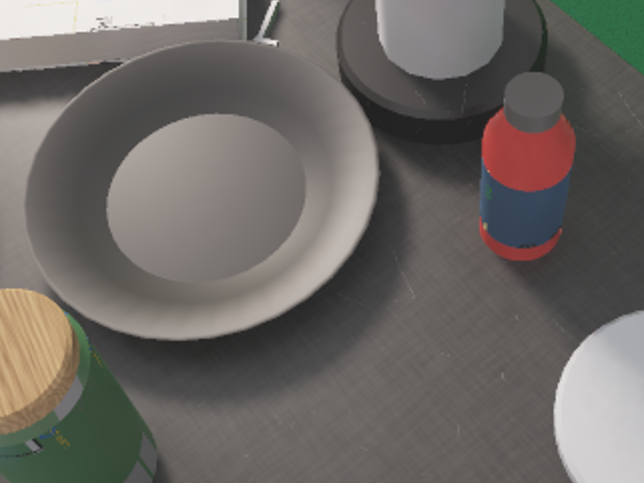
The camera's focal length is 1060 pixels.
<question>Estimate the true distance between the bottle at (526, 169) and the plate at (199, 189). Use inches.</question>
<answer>Around 8.8 inches.</answer>
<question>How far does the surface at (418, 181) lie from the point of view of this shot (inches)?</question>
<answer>Around 26.3 inches.</answer>
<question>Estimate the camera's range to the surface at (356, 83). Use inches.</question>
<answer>Around 26.5 inches.</answer>
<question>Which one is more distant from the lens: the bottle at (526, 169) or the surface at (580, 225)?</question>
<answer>The surface at (580, 225).</answer>
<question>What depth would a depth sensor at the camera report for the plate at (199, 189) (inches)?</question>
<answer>Around 26.7 inches.</answer>
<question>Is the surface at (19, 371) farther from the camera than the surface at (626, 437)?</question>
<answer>No.</answer>
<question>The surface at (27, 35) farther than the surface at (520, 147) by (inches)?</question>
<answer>Around 6.8 inches.</answer>
